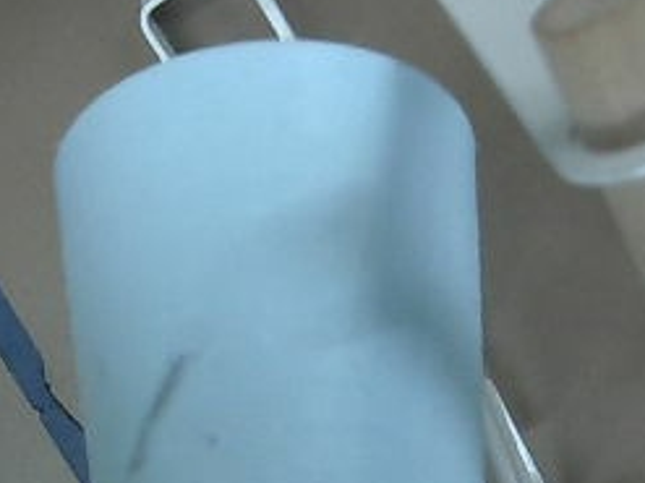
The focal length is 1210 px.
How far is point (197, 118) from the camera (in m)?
0.17
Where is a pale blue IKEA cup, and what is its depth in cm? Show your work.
Position in the image: (272, 197)
Opposite edges: (80, 366), (479, 349)
Apparent size = √((479 − 80)² + (366 − 349)²) = 399 px
Real size ≈ 5.7 cm
Depth = focal length × real size / apparent size = 1210 × 5.7 / 399 = 17.3 cm
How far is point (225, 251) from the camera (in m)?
0.16
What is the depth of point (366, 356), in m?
0.16
